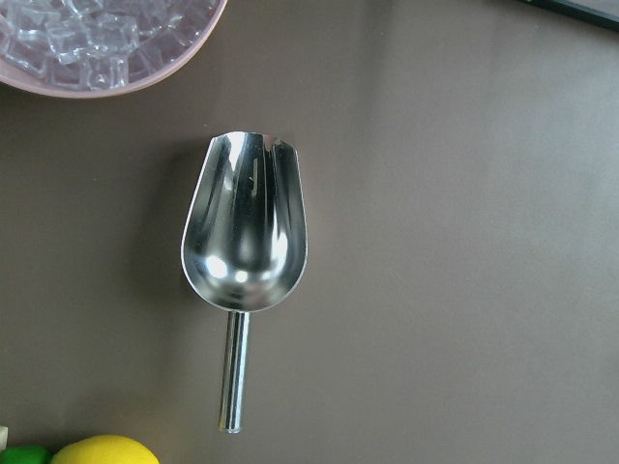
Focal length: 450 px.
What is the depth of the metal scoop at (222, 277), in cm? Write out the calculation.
True size ~ 8.3 cm
Edges: (183, 268), (288, 294)
Size in pixels = sqrt((288 - 183)**2 + (294 - 268)**2) = 108 px
Depth = focal length * true size / size in pixels = 450 * 8.3 / 108 = 34.6 cm
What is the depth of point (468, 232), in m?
0.422
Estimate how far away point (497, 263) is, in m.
0.430
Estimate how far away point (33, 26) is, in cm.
29.0
